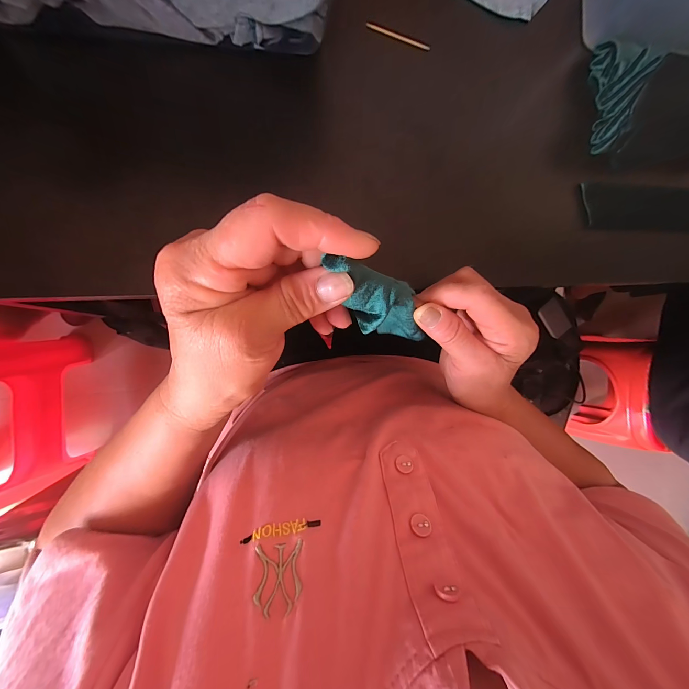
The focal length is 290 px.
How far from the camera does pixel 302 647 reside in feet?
0.42

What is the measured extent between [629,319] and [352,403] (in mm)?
1472

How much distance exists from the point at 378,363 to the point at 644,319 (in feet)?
4.38

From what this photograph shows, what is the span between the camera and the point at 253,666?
0.12m

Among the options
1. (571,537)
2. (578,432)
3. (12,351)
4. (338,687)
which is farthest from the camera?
(578,432)

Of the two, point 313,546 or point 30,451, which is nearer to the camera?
point 313,546

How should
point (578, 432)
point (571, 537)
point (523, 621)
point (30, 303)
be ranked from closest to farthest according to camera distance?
point (523, 621) → point (571, 537) → point (30, 303) → point (578, 432)

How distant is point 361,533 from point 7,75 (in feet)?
1.53

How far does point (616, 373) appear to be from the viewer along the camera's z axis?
2.537ft

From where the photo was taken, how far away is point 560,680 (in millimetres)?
128

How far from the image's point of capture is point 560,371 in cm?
57.7

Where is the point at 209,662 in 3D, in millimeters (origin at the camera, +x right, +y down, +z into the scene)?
(-58, 136, 126)

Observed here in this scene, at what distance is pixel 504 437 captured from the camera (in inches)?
9.37

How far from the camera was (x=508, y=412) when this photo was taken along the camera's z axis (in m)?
0.26

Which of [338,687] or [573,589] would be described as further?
[573,589]

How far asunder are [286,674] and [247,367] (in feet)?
0.43

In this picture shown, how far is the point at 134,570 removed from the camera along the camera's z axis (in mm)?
182

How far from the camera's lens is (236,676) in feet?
0.40

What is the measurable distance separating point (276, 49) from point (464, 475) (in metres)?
0.37

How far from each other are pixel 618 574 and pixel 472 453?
90mm

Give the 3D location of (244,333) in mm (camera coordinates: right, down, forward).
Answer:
(-43, -5, 128)

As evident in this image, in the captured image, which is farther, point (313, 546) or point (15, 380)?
point (15, 380)

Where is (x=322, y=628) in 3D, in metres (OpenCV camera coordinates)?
(-0.010, 0.129, 0.135)
